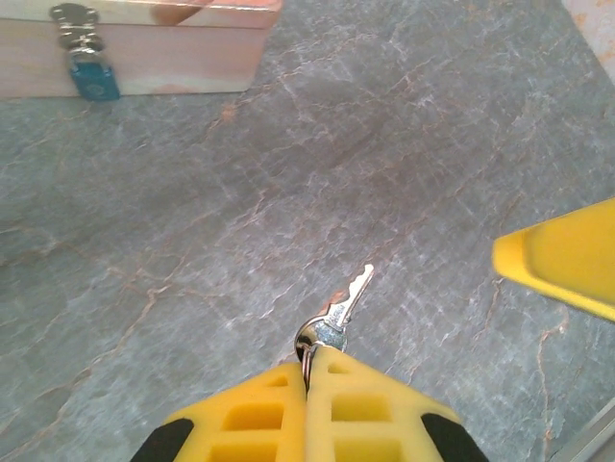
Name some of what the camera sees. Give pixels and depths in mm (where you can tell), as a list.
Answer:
- small metal key (349, 302)
- tiny teal padlock (93, 79): 240 mm

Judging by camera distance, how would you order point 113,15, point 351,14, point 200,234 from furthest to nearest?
point 351,14 → point 200,234 → point 113,15

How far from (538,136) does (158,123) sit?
1.347 feet

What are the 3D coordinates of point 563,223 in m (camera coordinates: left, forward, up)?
(-0.073, 0.104, 0.002)

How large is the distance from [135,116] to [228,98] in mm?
74

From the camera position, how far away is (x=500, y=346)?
32.2 centimetres

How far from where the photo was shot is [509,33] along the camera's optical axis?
0.479m

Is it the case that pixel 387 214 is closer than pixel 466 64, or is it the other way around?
pixel 387 214

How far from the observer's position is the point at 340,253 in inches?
11.68

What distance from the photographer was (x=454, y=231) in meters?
0.344

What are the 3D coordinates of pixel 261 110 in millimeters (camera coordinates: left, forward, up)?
(34, 313, 101)

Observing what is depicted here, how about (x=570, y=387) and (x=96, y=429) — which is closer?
(x=96, y=429)

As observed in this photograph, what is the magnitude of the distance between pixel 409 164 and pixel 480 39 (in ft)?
0.751

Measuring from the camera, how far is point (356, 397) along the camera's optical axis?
0.234ft

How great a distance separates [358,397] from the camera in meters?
0.071

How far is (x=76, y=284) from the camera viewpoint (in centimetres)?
22.8

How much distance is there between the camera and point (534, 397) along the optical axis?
1.044ft

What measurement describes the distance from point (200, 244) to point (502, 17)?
489mm
